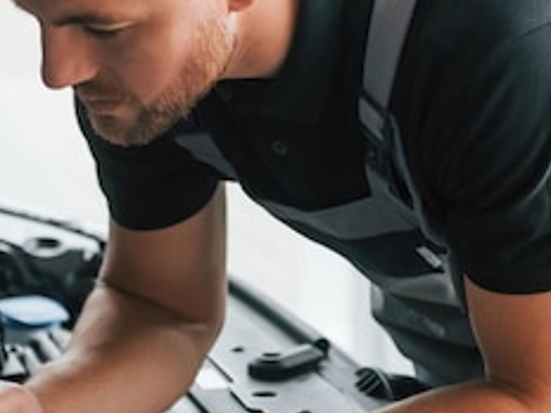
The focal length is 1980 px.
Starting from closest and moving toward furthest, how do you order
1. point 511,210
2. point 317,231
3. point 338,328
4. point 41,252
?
point 511,210 < point 317,231 < point 41,252 < point 338,328

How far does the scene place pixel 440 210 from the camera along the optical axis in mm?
1709

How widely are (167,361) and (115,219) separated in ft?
0.54

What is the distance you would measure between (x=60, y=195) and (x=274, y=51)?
412 centimetres

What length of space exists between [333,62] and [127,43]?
0.69ft

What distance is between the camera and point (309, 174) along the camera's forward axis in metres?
1.80

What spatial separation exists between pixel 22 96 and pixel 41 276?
4704mm

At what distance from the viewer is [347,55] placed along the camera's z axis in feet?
5.69

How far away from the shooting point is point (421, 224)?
1.76m

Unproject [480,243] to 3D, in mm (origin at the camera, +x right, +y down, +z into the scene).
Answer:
(170, 30, 1643)

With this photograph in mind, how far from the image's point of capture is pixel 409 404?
1715mm

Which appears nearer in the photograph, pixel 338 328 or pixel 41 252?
pixel 41 252

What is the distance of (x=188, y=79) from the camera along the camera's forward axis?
1654mm

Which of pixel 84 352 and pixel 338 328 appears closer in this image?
pixel 84 352

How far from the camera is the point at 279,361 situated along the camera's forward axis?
2.06 metres

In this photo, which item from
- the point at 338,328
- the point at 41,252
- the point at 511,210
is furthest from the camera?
the point at 338,328

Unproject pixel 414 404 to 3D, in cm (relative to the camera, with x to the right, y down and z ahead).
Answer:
(12, 17, 171)

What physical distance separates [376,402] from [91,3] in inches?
23.2

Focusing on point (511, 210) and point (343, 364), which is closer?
point (511, 210)

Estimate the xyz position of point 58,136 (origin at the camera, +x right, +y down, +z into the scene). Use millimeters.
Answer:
(-714, -230, 6506)

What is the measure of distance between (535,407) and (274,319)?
0.64m

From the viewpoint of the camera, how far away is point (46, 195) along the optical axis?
5.76m

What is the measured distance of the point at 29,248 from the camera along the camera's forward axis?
2.41 metres
